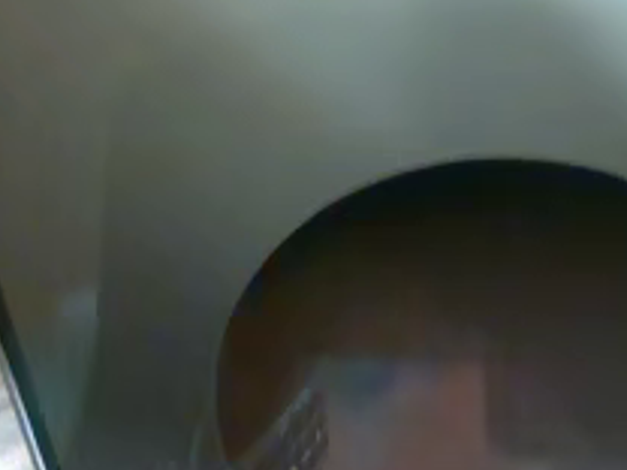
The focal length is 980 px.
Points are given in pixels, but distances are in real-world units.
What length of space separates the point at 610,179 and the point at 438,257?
14mm

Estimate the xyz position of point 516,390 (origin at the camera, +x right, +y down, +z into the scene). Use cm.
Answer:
(1.5, 1.2, 7.3)

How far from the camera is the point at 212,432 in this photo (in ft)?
0.264

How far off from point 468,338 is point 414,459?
0.012 meters

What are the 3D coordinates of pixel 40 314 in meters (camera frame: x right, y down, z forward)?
(-0.020, 0.006, 0.078)

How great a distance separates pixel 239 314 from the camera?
0.075m

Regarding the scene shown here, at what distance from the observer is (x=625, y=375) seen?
0.230 feet

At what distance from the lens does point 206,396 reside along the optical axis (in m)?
0.079

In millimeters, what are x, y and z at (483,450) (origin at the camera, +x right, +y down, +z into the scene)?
(13, 17, 76)

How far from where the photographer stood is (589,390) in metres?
0.071

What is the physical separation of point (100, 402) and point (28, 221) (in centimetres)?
1.5

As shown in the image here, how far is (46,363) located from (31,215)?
0.041ft

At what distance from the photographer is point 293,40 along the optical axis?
6.5 centimetres

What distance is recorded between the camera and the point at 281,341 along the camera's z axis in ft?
0.248

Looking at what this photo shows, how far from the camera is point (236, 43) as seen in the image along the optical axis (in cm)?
6.6

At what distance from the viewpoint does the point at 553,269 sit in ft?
0.223
